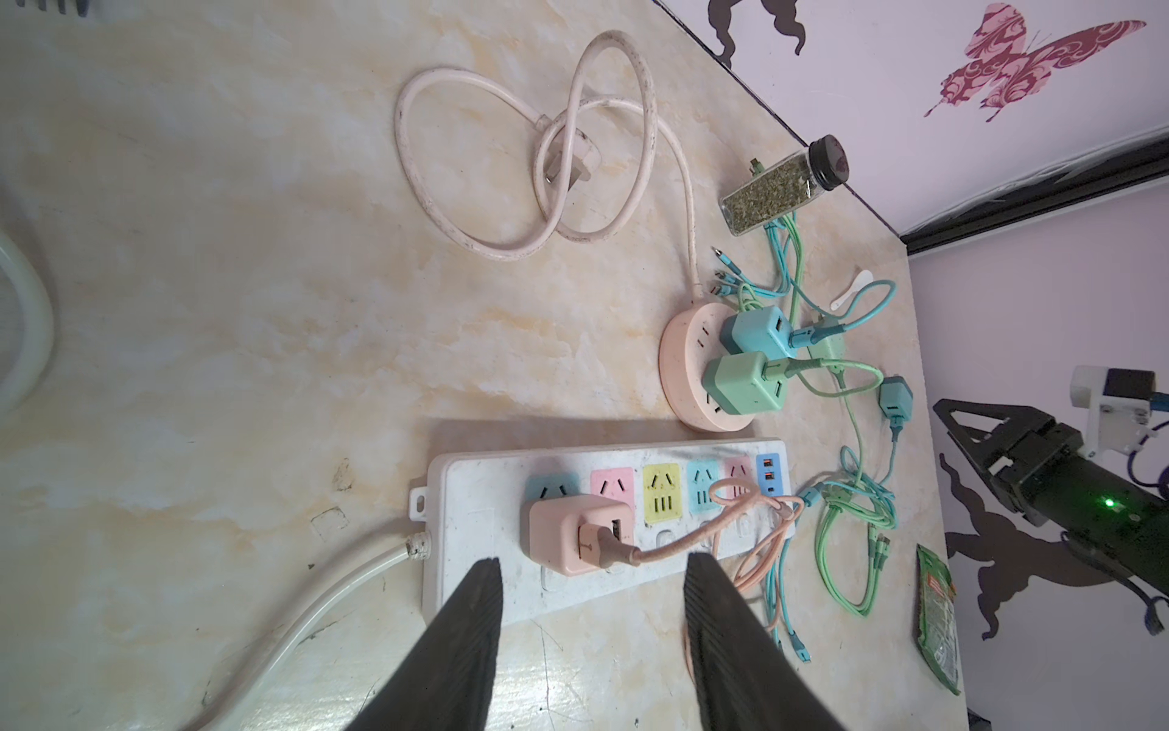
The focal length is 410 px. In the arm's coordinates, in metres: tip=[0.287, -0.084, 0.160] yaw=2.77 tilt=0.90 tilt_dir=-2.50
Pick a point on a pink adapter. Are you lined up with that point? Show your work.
Pink adapter: pixel (572, 532)
Spot straight below the gripper: (442, 525)
Offset right in the picture: about 0.043 m
Offset up in the picture: about -0.001 m
Picture right, in the arm's axes = (cos(yaw), sin(yaw)) = (cos(2.77), sin(2.77)) = (-0.932, 0.363)
Picture up, in the arm's axes = (-sin(yaw), cos(yaw)) = (-0.363, -0.932)
Move = offset right * picture right + offset up * picture up = 0.043 * (-0.932, 0.363) + (-0.001) * (-0.363, -0.932) = (-0.040, 0.017) m
Goal = tip + move = (0.287, -0.084) + (-0.040, 0.017) = (0.247, -0.067) m
Length of the move = sqrt((-0.040)^2 + 0.017^2) = 0.043 m
Lined up (within 0.02 m)? 0.043 >= 0.02, so no
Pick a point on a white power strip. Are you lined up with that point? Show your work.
White power strip: pixel (480, 480)
Spot straight below the gripper: (442, 525)
Offset right in the picture: about 0.016 m
Offset up in the picture: about 0.019 m
Picture right, in the arm's axes = (cos(yaw), sin(yaw)) = (cos(2.77), sin(2.77)) = (-0.932, 0.363)
Picture up, in the arm's axes = (-sin(yaw), cos(yaw)) = (-0.363, -0.932)
Move = offset right * picture right + offset up * picture up = 0.016 * (-0.932, 0.363) + 0.019 * (-0.363, -0.932) = (-0.022, -0.012) m
Goal = tip + move = (0.287, -0.084) + (-0.022, -0.012) = (0.265, -0.096) m
Length of the move = sqrt((-0.022)^2 + (-0.012)^2) = 0.025 m
Lined up (within 0.02 m)? 0.025 >= 0.02, so no
